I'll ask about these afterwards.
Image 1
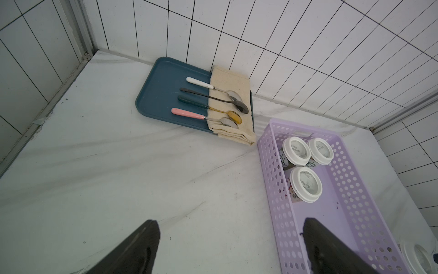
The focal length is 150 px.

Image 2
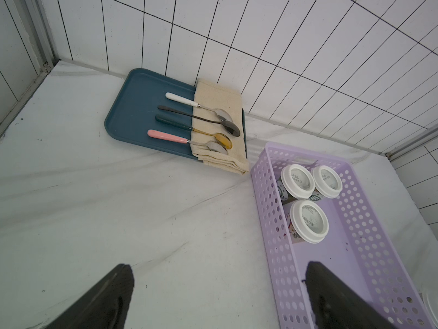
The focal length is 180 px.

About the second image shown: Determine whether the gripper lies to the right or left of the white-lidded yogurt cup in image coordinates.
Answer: left
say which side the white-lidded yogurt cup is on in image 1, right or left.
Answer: right
